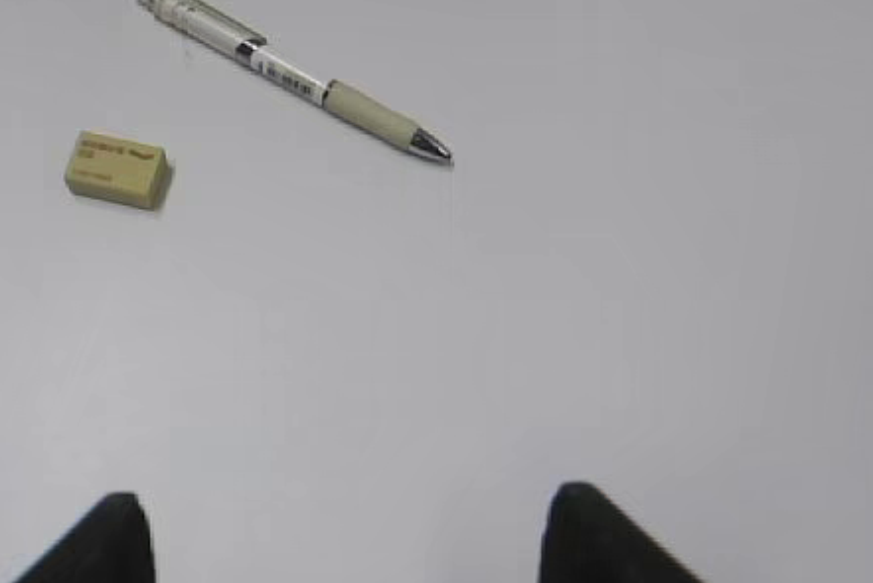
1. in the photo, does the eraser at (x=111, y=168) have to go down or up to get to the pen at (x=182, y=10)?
up
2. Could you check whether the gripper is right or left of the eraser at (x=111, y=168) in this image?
right
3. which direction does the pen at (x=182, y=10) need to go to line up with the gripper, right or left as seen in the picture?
right
